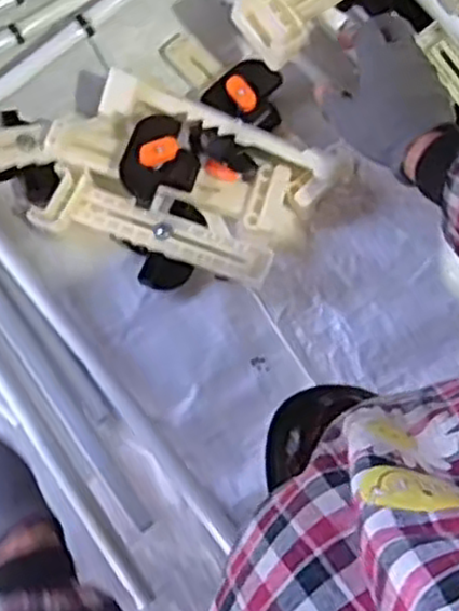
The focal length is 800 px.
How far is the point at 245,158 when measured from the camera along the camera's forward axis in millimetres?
677

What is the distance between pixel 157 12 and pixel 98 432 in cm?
37.5

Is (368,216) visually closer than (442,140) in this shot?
No

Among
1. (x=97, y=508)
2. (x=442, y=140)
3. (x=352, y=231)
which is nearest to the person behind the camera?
(x=442, y=140)

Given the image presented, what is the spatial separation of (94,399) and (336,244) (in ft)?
0.773

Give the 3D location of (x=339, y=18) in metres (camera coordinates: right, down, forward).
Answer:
(0.088, -0.229, 0.617)

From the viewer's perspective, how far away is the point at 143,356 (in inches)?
26.53

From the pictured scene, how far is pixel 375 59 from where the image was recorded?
0.576m

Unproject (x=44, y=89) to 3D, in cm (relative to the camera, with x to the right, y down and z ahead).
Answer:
(-16.5, -19.4, 71.2)

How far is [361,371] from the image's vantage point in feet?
2.134

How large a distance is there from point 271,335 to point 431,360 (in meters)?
0.133

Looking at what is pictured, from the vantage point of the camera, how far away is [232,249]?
639 millimetres

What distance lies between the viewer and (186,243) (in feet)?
2.110

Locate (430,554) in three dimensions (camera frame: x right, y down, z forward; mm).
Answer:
(46, 57, 187)

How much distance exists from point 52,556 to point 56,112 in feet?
1.278

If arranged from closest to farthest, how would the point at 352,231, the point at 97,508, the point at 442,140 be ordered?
the point at 442,140 < the point at 97,508 < the point at 352,231

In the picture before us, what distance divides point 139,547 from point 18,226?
0.280 meters

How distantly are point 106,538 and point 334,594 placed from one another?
0.389m

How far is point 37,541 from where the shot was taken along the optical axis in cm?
49.1

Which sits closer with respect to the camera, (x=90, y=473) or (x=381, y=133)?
(x=381, y=133)

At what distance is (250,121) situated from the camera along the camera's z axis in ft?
2.188

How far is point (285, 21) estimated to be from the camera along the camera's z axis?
59.6cm

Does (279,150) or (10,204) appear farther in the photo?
(10,204)
